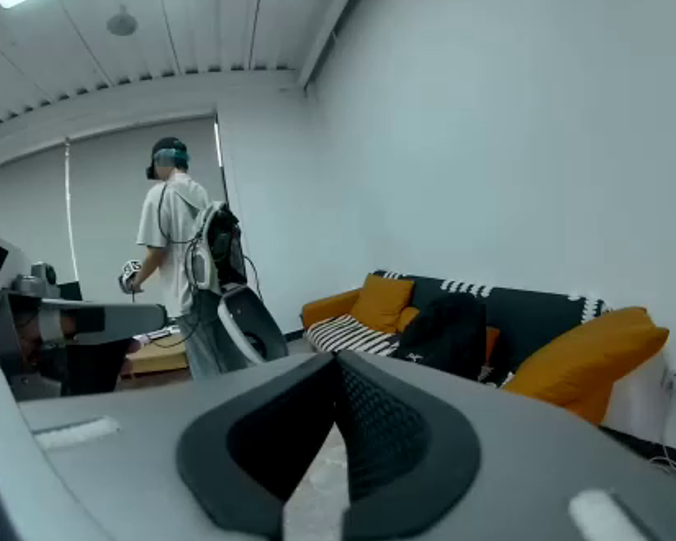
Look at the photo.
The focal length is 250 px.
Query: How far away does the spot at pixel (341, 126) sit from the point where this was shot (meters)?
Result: 1.94
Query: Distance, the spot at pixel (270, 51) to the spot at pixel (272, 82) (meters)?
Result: 0.35
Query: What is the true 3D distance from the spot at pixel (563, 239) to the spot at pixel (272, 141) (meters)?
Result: 2.45
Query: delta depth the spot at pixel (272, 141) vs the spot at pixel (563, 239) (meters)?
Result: 1.52
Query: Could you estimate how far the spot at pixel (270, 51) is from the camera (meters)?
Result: 1.81
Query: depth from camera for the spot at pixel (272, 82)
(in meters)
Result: 2.12
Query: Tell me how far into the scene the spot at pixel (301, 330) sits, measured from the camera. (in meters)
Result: 2.48
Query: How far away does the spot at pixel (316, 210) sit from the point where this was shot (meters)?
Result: 2.43
